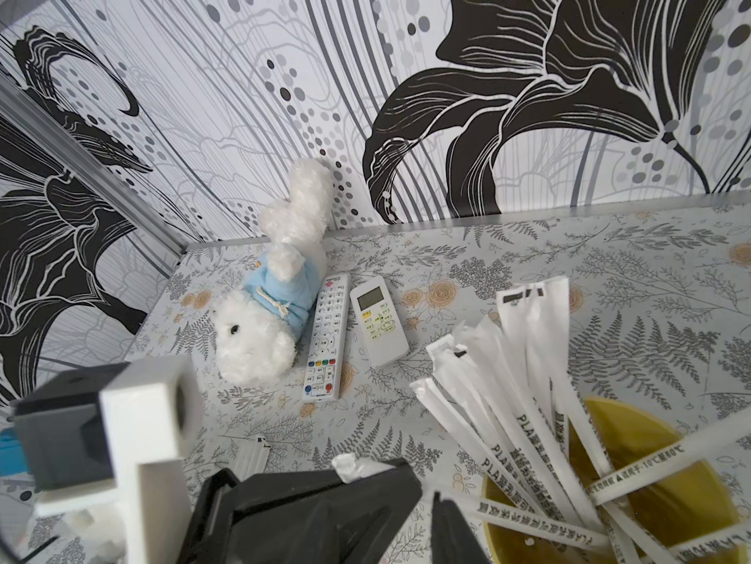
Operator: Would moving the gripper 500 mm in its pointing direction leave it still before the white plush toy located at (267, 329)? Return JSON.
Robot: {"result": false}
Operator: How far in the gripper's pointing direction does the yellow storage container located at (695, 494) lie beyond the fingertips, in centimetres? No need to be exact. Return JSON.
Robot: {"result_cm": 7}
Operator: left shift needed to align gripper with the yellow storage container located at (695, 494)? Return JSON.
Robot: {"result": false}
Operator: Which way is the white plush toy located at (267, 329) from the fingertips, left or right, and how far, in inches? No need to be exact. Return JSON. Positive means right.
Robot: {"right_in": -6}
